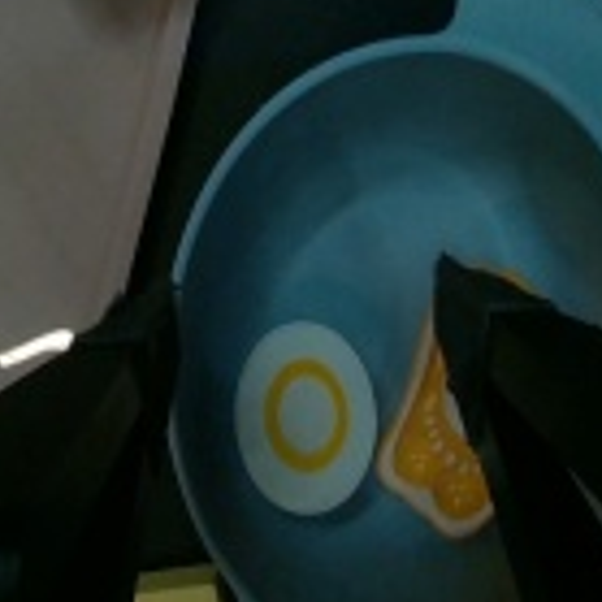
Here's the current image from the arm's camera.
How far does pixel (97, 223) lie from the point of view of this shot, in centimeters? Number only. 20.7
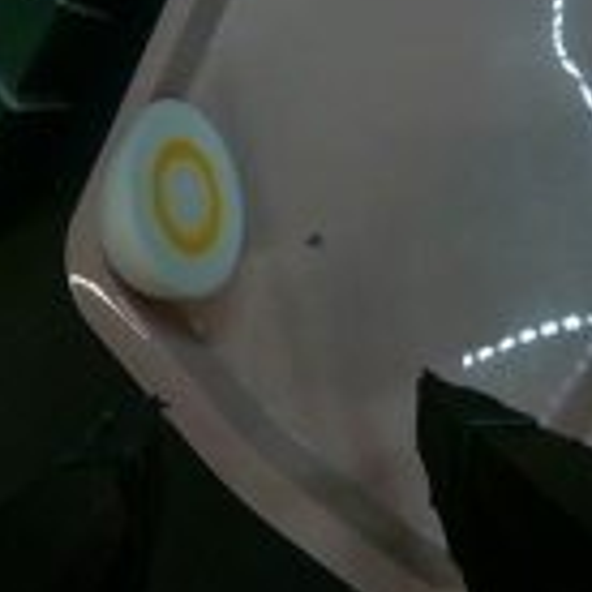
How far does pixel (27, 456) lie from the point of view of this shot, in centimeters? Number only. 22.3
